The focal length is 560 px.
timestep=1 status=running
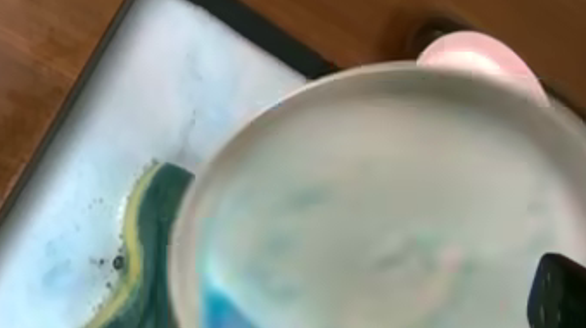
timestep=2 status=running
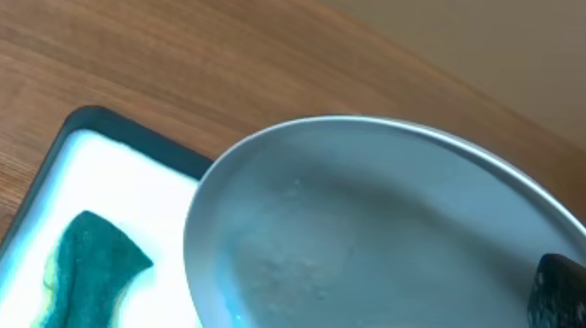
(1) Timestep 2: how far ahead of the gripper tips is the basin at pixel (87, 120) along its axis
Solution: Close to 328 mm.
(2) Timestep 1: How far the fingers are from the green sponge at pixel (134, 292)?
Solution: It measures 268 mm.
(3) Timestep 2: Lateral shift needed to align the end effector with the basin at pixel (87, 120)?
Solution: That's 134 mm left.
